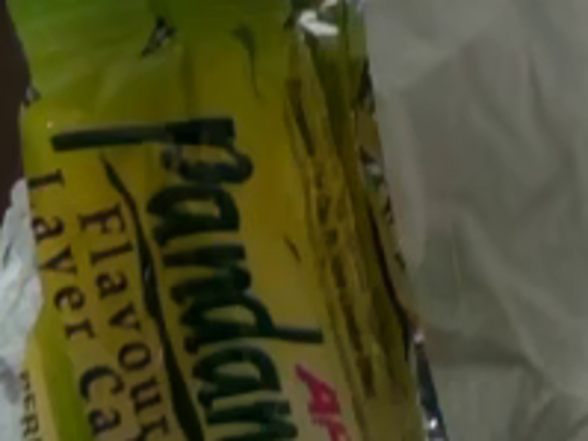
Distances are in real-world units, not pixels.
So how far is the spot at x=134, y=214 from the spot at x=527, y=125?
~4.2 centimeters
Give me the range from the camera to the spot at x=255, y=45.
~9.6 centimeters
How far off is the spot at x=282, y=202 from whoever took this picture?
~9.5 centimeters
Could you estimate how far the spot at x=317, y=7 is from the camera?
~9.5 centimeters
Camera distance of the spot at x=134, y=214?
~10.0 centimeters
